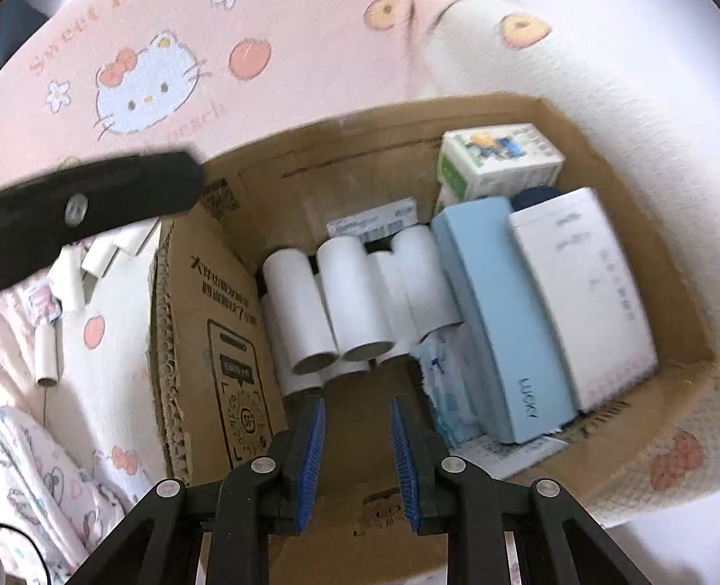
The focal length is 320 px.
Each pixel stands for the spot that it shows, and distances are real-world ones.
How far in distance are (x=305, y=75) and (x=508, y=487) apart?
1.771ft

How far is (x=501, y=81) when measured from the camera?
275 mm

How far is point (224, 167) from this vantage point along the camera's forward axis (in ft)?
0.647

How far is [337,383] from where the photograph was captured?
0.297m

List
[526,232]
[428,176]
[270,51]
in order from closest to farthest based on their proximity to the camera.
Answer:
[526,232] < [428,176] < [270,51]

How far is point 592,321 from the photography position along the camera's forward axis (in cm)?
16.4

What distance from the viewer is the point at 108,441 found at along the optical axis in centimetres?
29.2

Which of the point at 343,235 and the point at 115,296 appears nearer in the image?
the point at 343,235

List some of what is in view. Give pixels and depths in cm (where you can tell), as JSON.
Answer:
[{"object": "white box", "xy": [583, 291], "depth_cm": 17.0}, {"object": "light blue box", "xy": [500, 312]}, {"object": "open cardboard box", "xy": [303, 177], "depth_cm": 22.5}, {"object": "green-and-white cartoon carton", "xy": [500, 161], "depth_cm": 20.0}]

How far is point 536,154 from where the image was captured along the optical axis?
204mm

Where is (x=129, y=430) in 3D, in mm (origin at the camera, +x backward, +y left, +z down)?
(-299, 294, 168)

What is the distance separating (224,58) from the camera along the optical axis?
0.351 m

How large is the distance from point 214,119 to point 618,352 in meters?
0.583

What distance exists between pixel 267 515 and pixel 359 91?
0.550 metres

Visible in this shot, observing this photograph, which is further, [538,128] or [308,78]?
[308,78]

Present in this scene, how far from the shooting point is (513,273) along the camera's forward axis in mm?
191

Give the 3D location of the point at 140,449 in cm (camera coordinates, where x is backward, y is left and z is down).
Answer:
(-28.9, 27.0, 18.7)

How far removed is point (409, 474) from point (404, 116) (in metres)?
0.221
